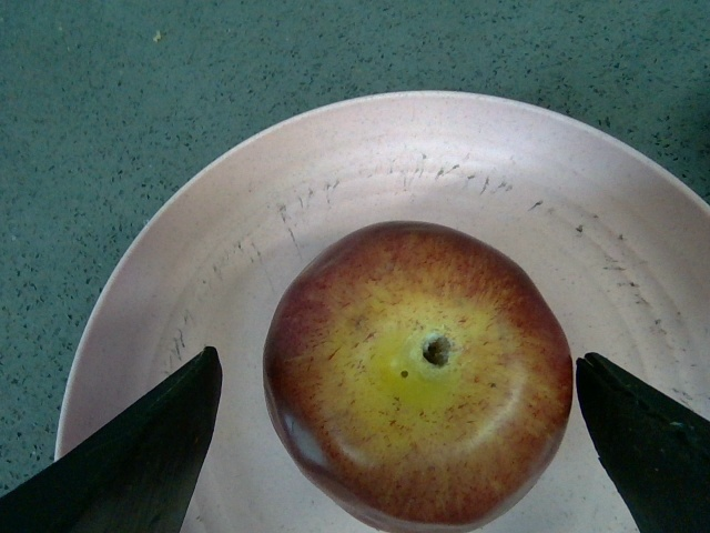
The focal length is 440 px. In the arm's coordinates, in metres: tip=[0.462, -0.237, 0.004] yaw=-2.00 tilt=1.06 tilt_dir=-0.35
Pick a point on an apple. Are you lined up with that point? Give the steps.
Apple: pixel (417, 361)
Where the gripper would land, going straight down: (392, 366)
Error right in the image ≈ 0.005 m
Error up in the image ≈ -0.004 m
Image right, in the arm's axes = (cos(yaw), sin(yaw)) = (cos(-2.00), sin(-2.00)) = (-0.416, -0.909)
Image up, in the arm's axes = (-sin(yaw), cos(yaw)) = (0.909, -0.416)
Move = error right × image right + error up × image up = 0.005 × (-0.416, -0.909) + (-0.004) × (0.909, -0.416) = (-0.006, -0.003) m
Target = tip + move = (0.462, -0.237) + (-0.006, -0.003) = (0.456, -0.240) m
Distance to move = √((-0.006)² + (-0.003)²) = 0.007 m
Lined up (within 0.02 m)? 0.007 < 0.02, so yes
